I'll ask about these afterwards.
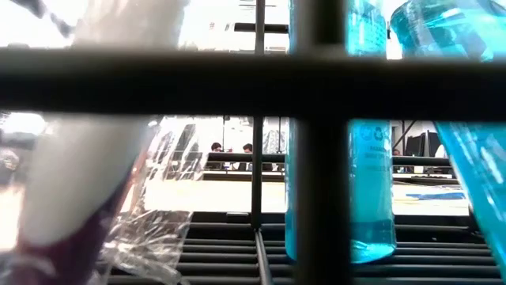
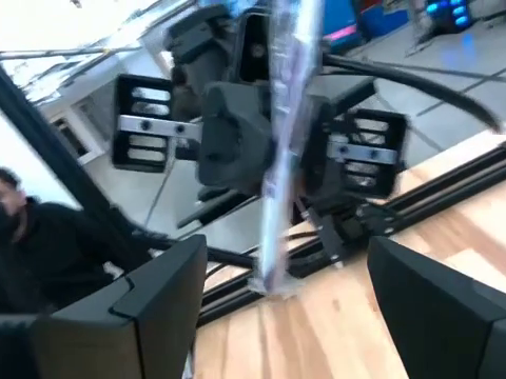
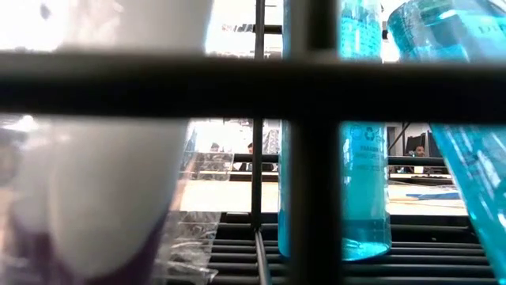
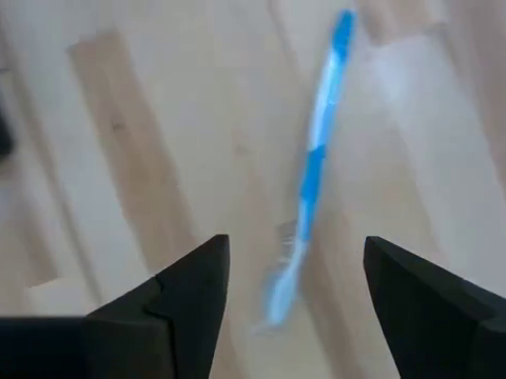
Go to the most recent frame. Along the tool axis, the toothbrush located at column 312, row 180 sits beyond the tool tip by 9.8 cm.
